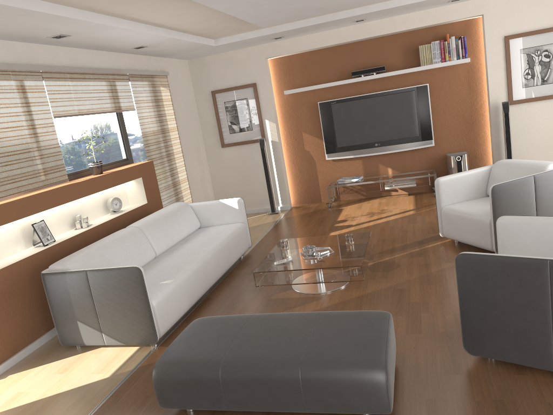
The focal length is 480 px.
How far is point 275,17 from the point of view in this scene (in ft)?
16.6

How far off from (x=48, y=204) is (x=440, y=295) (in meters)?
3.38

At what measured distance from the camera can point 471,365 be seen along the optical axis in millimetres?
2707

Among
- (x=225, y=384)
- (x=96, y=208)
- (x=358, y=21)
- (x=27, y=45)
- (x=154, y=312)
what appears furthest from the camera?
(x=358, y=21)

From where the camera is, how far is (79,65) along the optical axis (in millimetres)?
4950

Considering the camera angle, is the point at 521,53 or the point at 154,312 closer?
the point at 154,312

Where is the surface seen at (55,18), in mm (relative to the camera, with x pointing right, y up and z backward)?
(-1674, 1433, -3625)

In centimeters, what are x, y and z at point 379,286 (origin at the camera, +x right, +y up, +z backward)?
(86, -66, -400)

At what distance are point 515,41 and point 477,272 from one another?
483cm

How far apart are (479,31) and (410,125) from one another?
59.4 inches

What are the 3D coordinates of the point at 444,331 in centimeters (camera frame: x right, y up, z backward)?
(109, -81, -311)

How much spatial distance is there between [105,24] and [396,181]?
15.0 ft

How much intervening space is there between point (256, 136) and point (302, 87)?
1020mm

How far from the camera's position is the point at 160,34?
16.5 feet

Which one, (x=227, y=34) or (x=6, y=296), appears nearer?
(x=6, y=296)

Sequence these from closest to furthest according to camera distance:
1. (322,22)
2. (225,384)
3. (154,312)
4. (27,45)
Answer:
1. (225,384)
2. (154,312)
3. (27,45)
4. (322,22)

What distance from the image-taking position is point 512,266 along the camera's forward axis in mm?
2435

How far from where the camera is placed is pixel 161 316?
357 cm

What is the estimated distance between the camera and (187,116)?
721 centimetres

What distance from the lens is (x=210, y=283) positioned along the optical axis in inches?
174

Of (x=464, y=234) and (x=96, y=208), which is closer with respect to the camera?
(x=464, y=234)

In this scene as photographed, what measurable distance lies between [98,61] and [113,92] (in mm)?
369

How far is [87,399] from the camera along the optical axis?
9.94 feet
